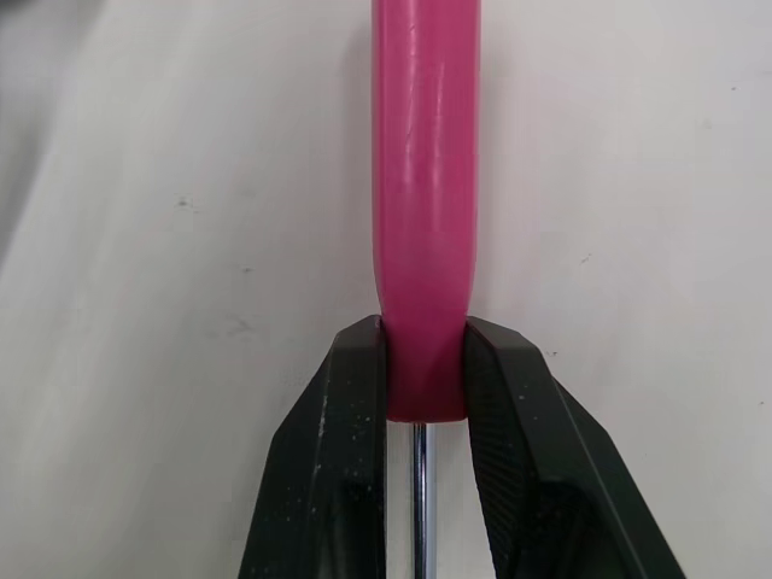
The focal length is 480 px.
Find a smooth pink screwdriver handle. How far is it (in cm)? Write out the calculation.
Pixel: (427, 39)
Endpoints: (374, 211), (475, 211)
Size in pixels = 475 − 374 = 101 px
Real size ≈ 1.9 cm
Depth = focal length × real size / size in pixels = 480 × 1.9 / 101 = 9.0 cm
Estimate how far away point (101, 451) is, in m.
0.113
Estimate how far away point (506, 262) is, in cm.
11.0
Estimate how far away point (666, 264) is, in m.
0.113
